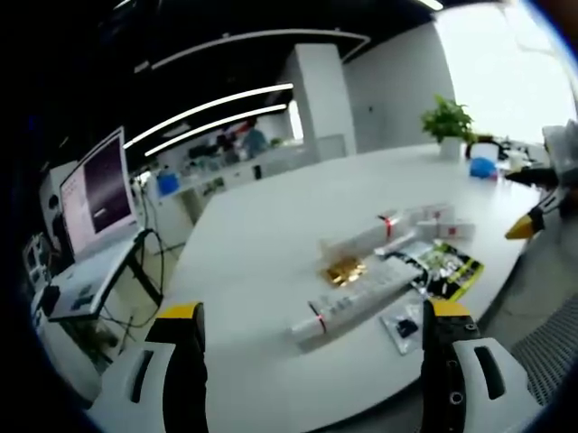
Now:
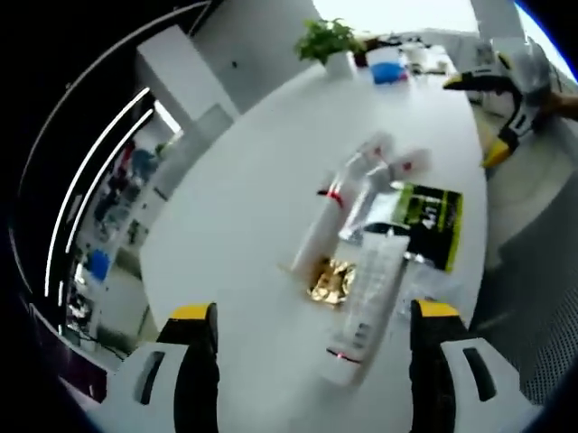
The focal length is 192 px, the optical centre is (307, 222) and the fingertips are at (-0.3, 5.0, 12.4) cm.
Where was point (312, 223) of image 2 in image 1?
[361, 230]
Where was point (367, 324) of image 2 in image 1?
[350, 300]
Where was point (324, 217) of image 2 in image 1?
[371, 231]
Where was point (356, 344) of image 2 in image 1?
[333, 309]
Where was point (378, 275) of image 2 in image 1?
[385, 280]
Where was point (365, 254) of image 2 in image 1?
[383, 267]
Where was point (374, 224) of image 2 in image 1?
[403, 254]
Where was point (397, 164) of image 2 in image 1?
[444, 226]
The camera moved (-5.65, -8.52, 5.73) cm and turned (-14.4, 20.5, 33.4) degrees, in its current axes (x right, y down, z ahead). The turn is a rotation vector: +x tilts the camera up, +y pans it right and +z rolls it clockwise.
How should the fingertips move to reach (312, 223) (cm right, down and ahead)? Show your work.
In image 1: (361, 230)
Lens distortion: small
Corrected for the turn = (361, 230) rotated by (14.4, -20.5, -33.4) degrees = (276, 172)
Parallax in y = 172 - 223 = -51 px
Pixels from centre = 172 - 222 = -50 px
Depth = (focal length * move down - pixels from centre * move ahead) / parallax = (192 * (-8.52) - (-50) * 5.73) / (-51) = (-1635.84 - (-286.5)) / (-51) = -1349.34 / (-51) = 26.5 cm
Right of the camera = (x - centre x) * depth / focal length = (312 - 307) * 26.5 / 192 = 0.7 cm
Down from the camera = (y - centre y) * depth / focal length = (223 - 222) * 26.5 / 192 = 0.1 cm
Offset = (right, down, depth) - fingertips = (0.7, 0.1, 26.5) - (-0.3, 5.0, 12.4) = (1.0, -4.9, 14.1) cm
Is that point where the fingertips would close? no
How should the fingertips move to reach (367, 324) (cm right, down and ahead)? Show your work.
In image 1: (350, 300)
Lens distortion: too large to triangulate
Depth by eye: about 16.8 cm
Right of the camera: about 6.0 cm
Down from the camera: about 10.3 cm
Offset = (right, down, depth) - fingertips = (6.0, 10.3, 16.8) - (-0.3, 5.0, 12.4) = (6.3, 5.3, 4.4) cm
Is that point where the fingertips would close? no
